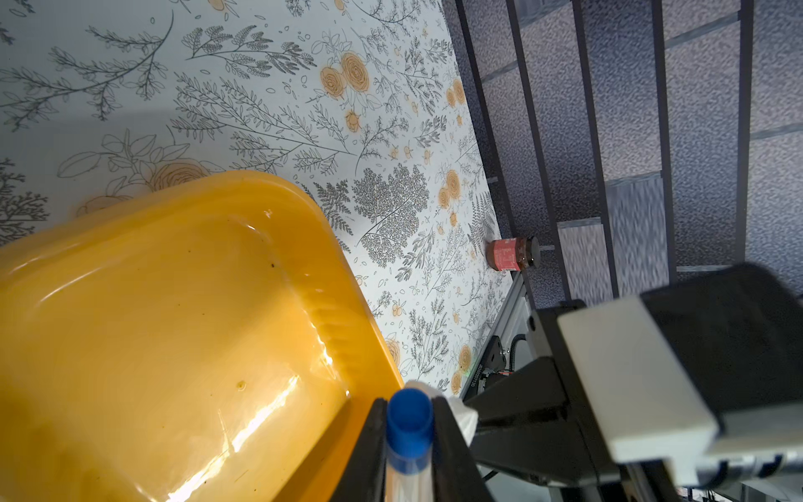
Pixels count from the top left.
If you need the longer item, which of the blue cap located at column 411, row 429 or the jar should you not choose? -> the blue cap
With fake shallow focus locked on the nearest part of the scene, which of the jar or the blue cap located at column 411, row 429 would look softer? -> the jar
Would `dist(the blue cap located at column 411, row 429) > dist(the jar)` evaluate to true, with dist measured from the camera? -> no
